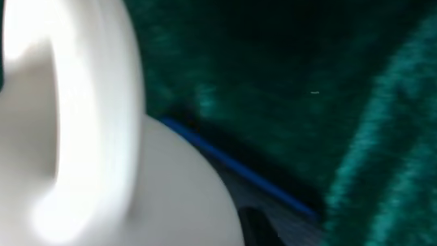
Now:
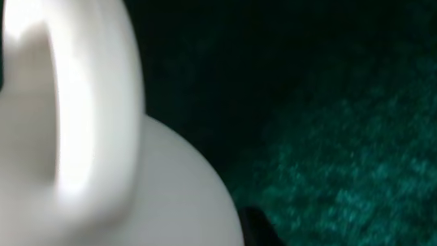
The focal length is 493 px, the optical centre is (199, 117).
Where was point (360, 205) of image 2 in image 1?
out of view
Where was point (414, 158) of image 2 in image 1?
out of view
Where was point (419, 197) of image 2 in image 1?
out of view
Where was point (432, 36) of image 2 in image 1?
out of view
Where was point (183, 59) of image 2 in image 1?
[432, 20]
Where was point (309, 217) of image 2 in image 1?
out of view
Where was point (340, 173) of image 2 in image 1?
out of view
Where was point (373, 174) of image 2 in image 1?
out of view
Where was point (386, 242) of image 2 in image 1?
out of view
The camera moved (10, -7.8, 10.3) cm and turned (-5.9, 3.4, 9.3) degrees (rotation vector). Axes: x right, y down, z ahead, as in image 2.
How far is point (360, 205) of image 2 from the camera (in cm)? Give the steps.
In image 1: out of view, so can't triangulate
Estimated depth ~ 18.8 cm
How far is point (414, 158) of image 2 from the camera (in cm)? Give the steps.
In image 1: out of view, so can't triangulate
Estimated depth ~ 18.3 cm
